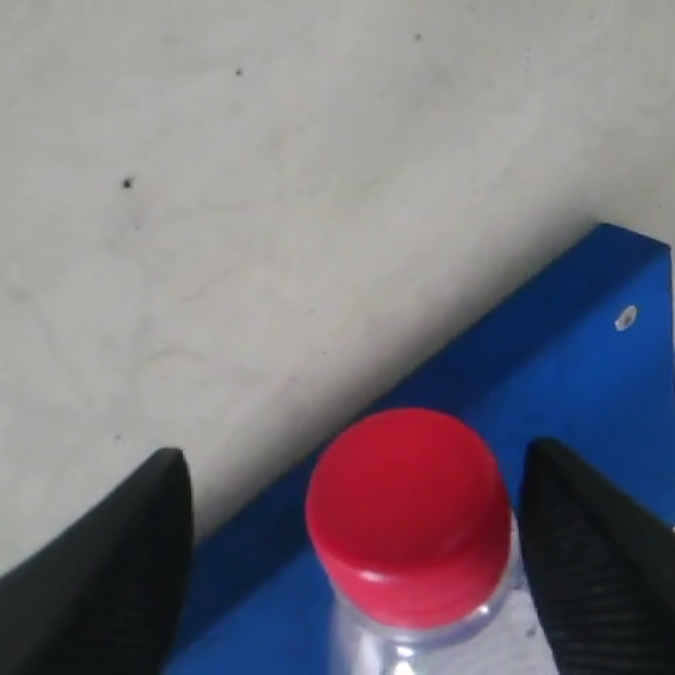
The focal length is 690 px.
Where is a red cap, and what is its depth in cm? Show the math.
Pixel: (405, 513)
Opposite edges: (374, 414), (448, 628)
Size in pixels = √((448 - 374)² + (628 - 414)²) = 226 px
Real size ≈ 3.4 cm
Depth = focal length × real size / size in pixels = 690 × 3.4 / 226 = 10.4 cm
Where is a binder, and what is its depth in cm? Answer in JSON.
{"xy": [588, 366], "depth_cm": 18.7}
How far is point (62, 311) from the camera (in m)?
0.13
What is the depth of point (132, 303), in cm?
13.6
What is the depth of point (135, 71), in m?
0.12
